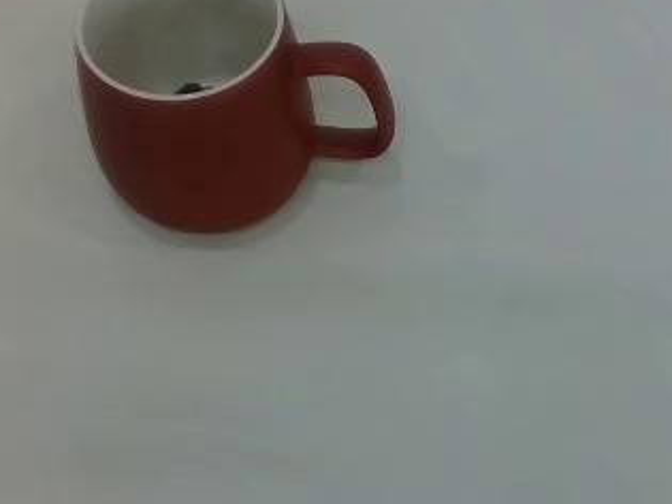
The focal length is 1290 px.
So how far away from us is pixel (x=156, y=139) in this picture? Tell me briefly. In camera coordinates, pixel (x=156, y=139) has a depth of 51.1 centimetres.
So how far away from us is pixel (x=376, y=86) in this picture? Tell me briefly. In camera coordinates, pixel (x=376, y=86) has a depth of 54.2 centimetres.
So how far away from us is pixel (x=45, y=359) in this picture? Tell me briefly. In camera coordinates, pixel (x=45, y=359) has a depth of 53.3 centimetres.
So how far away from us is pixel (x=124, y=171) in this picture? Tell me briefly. In camera coordinates, pixel (x=124, y=171) has a depth of 54.1 centimetres.
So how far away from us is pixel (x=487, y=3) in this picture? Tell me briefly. In camera coordinates, pixel (x=487, y=3) has a depth of 63.2 centimetres.
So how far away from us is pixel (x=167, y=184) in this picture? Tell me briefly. In camera coordinates, pixel (x=167, y=184) has a depth of 53.4 centimetres.
